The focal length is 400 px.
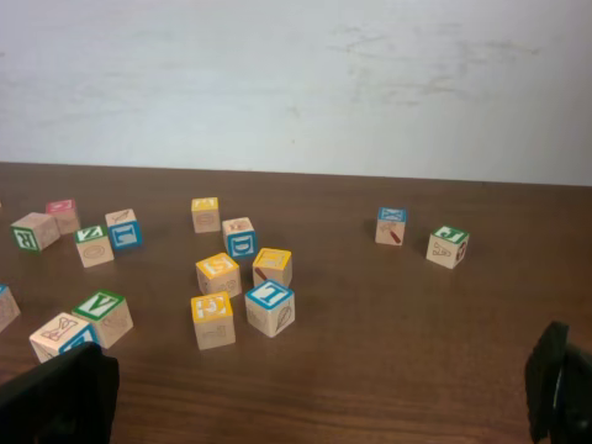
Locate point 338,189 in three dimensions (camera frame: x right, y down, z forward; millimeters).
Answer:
(62, -48, 584)

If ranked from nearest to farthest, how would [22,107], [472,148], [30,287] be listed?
1. [30,287]
2. [472,148]
3. [22,107]

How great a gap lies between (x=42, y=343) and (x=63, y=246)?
197 millimetres

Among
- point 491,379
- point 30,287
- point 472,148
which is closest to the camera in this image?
point 491,379

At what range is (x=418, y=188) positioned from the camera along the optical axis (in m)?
0.587

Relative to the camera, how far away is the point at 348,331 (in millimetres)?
339

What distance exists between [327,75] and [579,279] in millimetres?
392

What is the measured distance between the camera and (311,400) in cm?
28.2

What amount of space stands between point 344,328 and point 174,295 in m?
0.164

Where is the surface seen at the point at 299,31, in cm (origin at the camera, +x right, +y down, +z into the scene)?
(0.4, -25.6, 53.5)

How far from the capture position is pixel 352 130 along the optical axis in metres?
0.594

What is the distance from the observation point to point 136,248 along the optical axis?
454 millimetres

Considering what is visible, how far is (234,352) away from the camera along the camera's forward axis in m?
0.322

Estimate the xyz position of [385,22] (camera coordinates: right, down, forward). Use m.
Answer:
(0.117, -0.260, 0.517)

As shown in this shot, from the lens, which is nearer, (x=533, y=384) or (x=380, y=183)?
(x=533, y=384)

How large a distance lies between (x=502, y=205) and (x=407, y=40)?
25.6cm

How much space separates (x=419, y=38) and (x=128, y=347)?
1.626 ft

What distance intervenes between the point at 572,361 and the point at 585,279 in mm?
398

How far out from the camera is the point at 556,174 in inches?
23.16

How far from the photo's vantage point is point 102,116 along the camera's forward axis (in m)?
0.632

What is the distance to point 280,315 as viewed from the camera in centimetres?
33.0

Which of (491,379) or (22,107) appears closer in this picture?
(491,379)

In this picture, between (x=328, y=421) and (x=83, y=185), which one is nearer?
(x=328, y=421)
